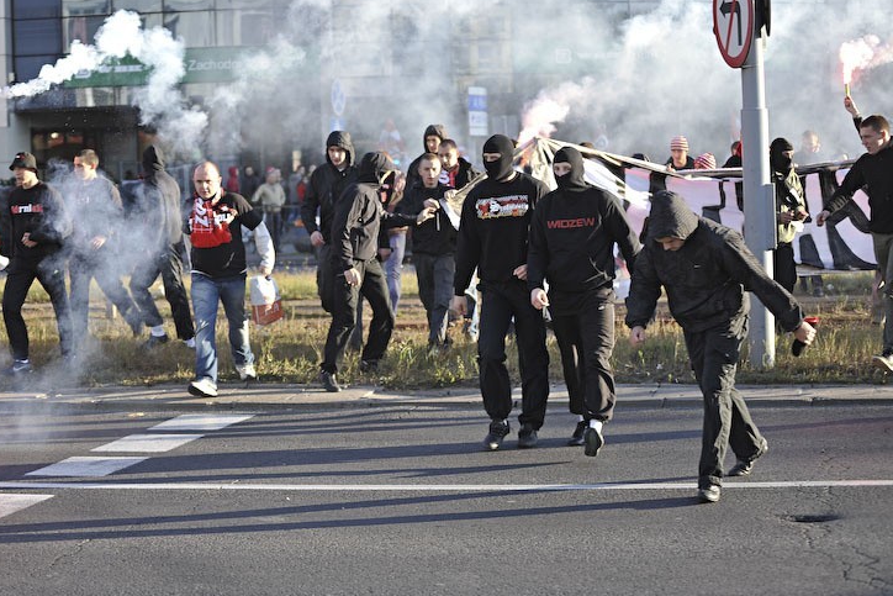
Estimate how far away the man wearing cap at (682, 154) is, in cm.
1297.7
